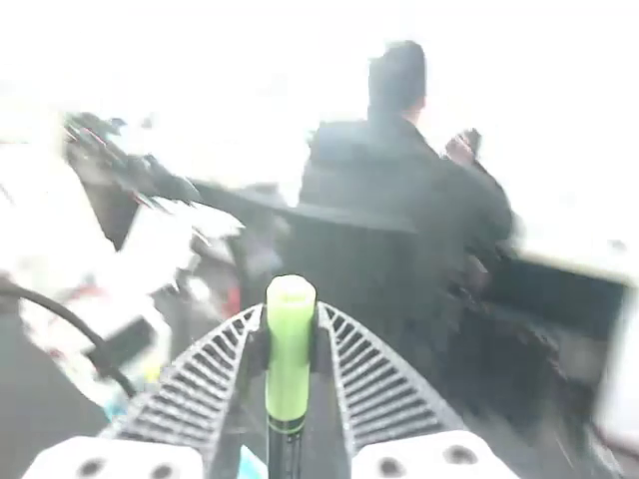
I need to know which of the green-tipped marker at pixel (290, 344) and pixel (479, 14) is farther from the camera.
Pixel (479, 14).
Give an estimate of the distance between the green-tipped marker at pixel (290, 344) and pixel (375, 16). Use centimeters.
181.5 centimeters.
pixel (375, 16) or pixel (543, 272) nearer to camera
Pixel (543, 272).
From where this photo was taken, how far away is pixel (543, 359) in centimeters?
111.4 centimeters.
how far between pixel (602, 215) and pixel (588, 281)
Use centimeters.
21.4 centimeters.
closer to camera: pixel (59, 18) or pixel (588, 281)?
Pixel (588, 281).
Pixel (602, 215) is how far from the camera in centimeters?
116.3 centimeters.
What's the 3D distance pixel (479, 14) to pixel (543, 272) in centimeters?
89.7 centimeters.
